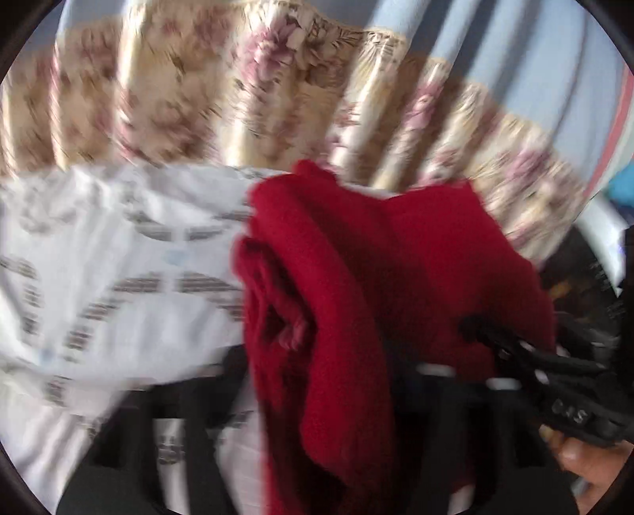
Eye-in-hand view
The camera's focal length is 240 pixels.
The surface at (113,321) has a depth from the camera of 12 centimetres.
The difference in camera distance, the surface at (502,207) minus the surface at (186,331), is 30 centimetres.
The photo places the surface at (428,75) at a depth of 32 centimetres.
From the viewpoint of this photo, the surface at (257,232) is 13 centimetres away.
The surface at (257,232) and the surface at (300,100) sit about 44 centimetres from each other.
The surface at (243,303) is at a depth of 16 centimetres.
